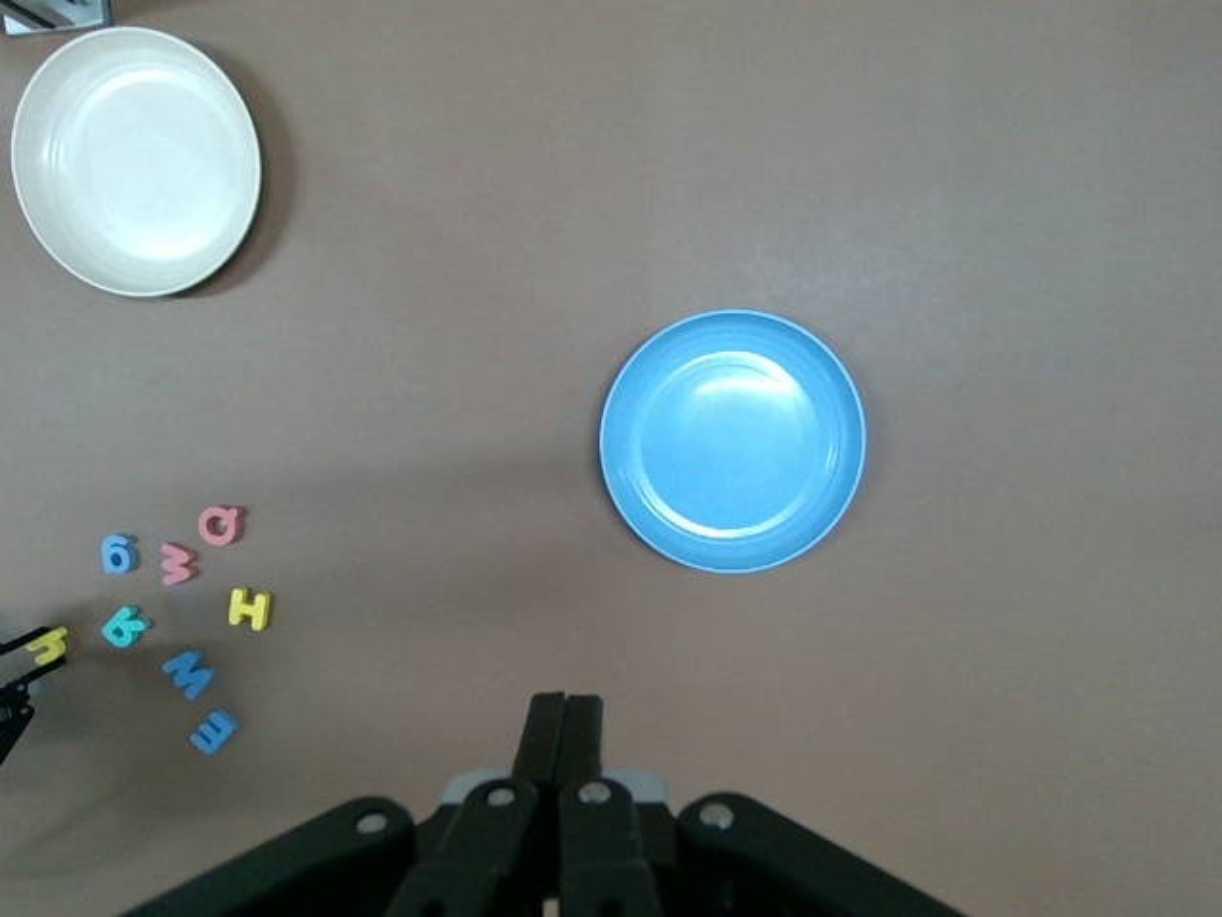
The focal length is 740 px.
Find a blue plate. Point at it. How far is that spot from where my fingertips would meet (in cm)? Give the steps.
Where the fingertips would meet: at (566, 730), depth ≈ 16.4 cm
Blue plate: at (732, 444), depth ≈ 56.9 cm
Ahead = object depth - fingertip depth = 56.9 - 16.4 = 40.5 cm
Right of the fingertips ≈ 10.1 cm
Down from the fingertips ≈ -7.3 cm
Straight-line distance = sqrt(ahead^2 + right^2 + down^2) = sqrt(40.5^2 + 10.1^2 + (-7.3)^2) = 42.4 cm
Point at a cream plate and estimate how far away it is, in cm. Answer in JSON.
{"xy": [138, 172], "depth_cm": 58.1}
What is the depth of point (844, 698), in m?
0.59
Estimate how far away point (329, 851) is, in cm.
10.1
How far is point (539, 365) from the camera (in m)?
0.58
